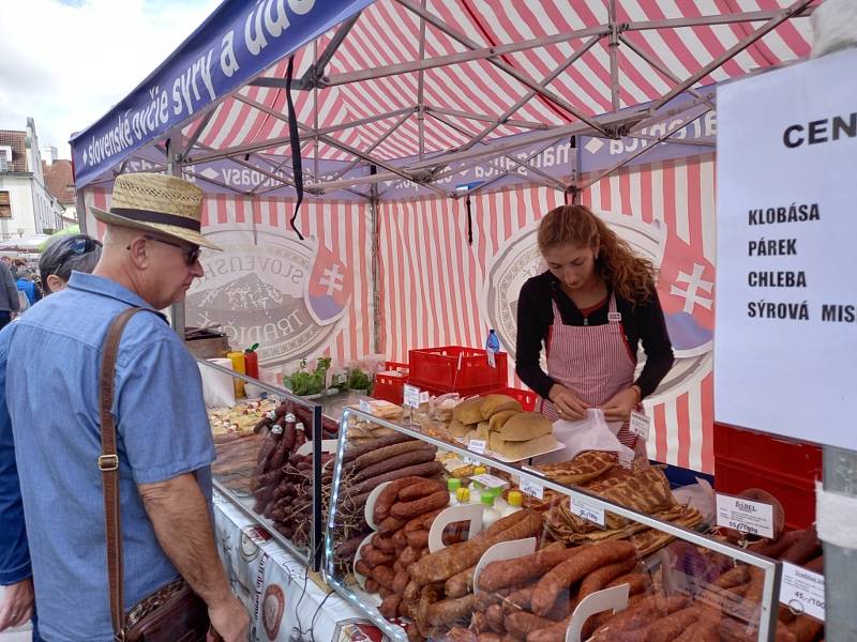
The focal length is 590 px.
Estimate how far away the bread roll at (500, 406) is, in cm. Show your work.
Edge pixels: (481, 416), (521, 405)
Actual size ≈ 23.0 cm
Size in pixels = √((521 - 481)² + (416 - 405)²) = 41 px
Distance from the camera = focal length · actual size / size in pixels = 590 · 23.0 / 41 = 331.0 cm
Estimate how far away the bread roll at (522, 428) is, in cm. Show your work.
Edge pixels: (498, 433), (550, 421)
Actual size ≈ 26.4 cm
Size in pixels = √((550 - 498)² + (433 - 421)²) = 53 px
Distance from the camera = focal length · actual size / size in pixels = 590 · 26.4 / 53 = 293.9 cm
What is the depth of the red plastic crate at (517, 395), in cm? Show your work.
Edge pixels: (499, 389), (536, 409)
Actual size ≈ 35.0 cm
Size in pixels = √((536 - 499)² + (409 - 389)²) = 42 px
Distance from the camera = focal length · actual size / size in pixels = 590 · 35.0 / 42 = 491.7 cm
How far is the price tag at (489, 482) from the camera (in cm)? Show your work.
Edge pixels: (470, 477), (508, 483)
Actual size ≈ 13.1 cm
Size in pixels = √((508 - 470)² + (483 - 477)²) = 38 px
Distance from the camera = focal length · actual size / size in pixels = 590 · 13.1 / 38 = 203.4 cm
